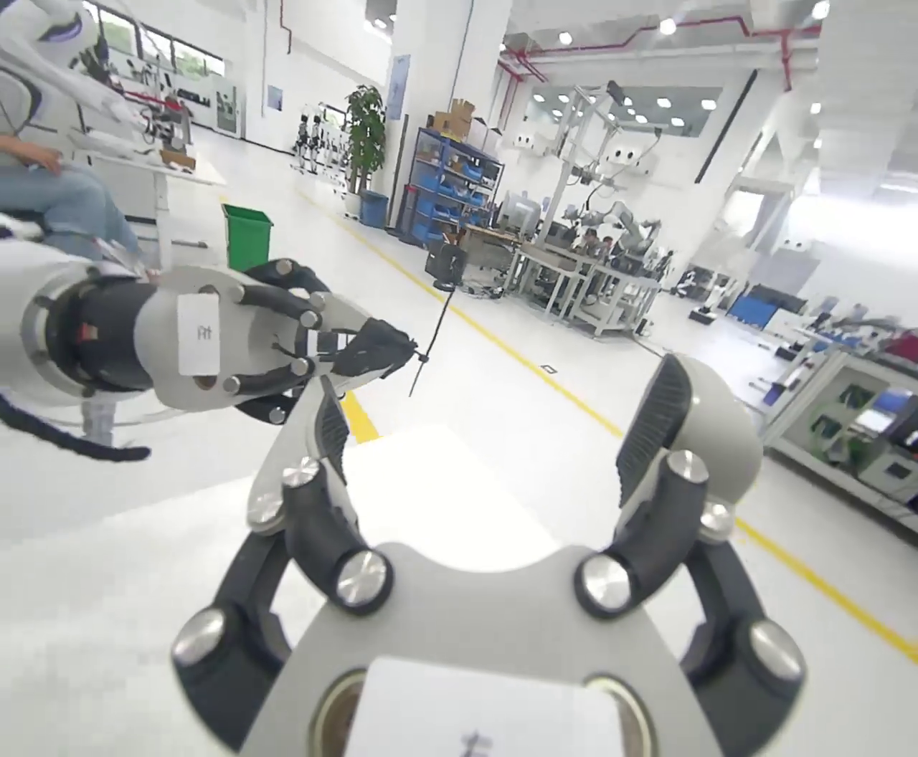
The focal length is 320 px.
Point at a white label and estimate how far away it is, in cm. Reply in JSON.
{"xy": [199, 311], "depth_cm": 15.4}
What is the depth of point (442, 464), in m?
0.537
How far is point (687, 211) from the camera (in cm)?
559.2
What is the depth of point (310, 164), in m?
5.634
